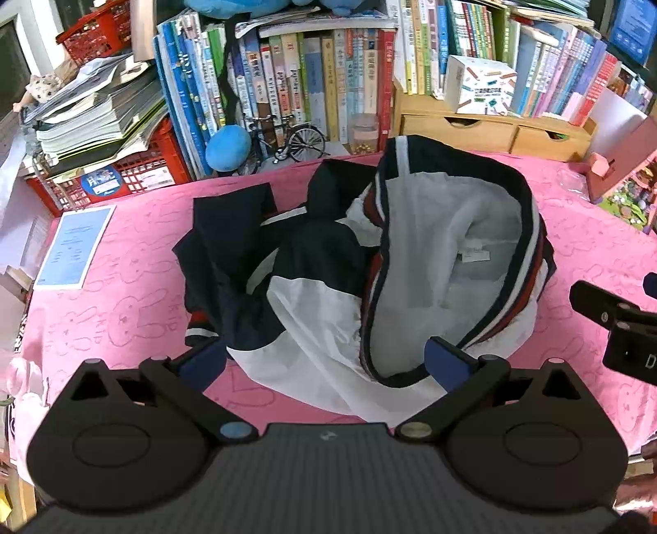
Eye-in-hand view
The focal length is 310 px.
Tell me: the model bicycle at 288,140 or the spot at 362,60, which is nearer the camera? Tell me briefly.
The spot at 362,60, I think.

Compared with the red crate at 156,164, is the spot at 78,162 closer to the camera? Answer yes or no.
Yes

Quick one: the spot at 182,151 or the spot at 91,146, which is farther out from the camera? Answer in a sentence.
The spot at 182,151 is more distant.

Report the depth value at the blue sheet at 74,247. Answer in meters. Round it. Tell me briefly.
0.43 m from the camera.

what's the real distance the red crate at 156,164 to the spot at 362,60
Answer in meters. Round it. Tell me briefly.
Around 0.37 m.

